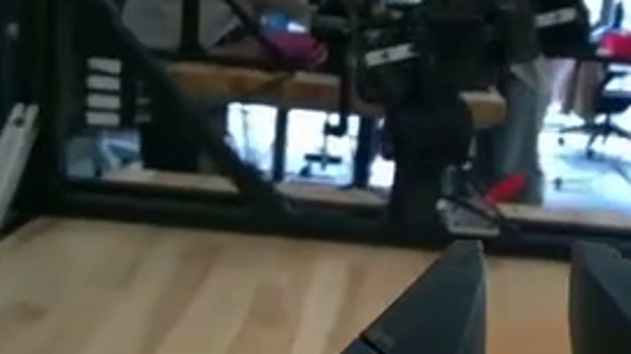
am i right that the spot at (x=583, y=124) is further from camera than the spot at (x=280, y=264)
yep

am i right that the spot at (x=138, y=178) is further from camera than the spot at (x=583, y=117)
nope

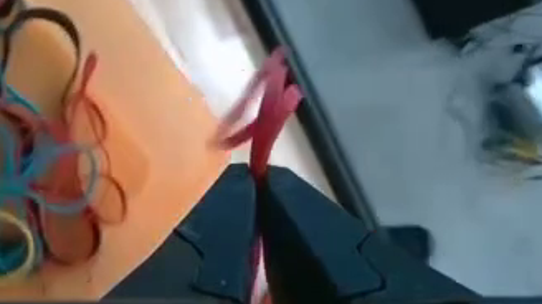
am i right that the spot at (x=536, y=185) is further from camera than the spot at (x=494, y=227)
yep

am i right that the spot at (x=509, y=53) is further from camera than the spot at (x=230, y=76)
yep

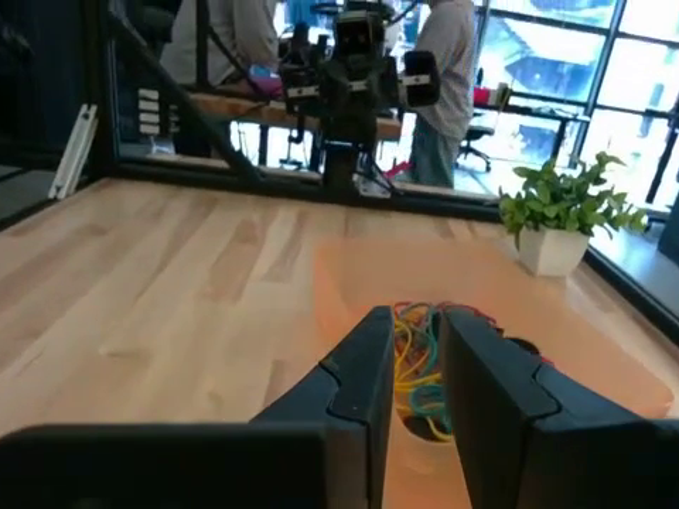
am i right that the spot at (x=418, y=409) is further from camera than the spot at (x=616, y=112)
nope

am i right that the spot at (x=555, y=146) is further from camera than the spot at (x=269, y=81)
yep

